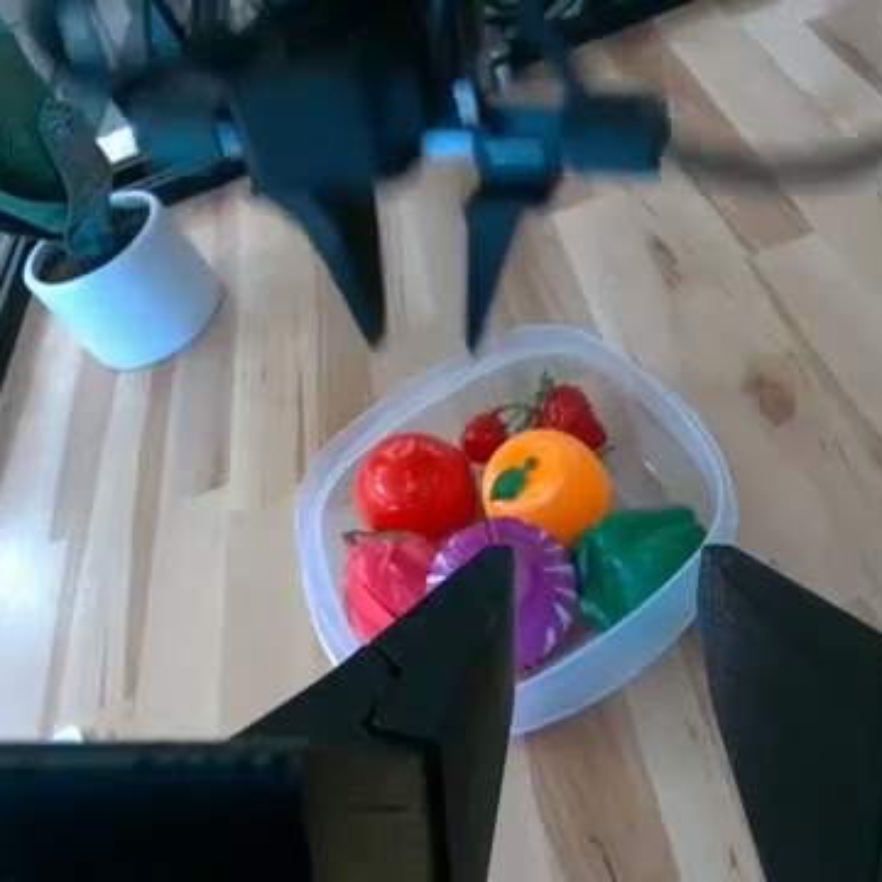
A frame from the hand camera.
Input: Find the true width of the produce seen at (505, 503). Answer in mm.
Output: Roughly 53mm.
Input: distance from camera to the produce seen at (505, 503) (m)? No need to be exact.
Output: I'd say 0.31m.
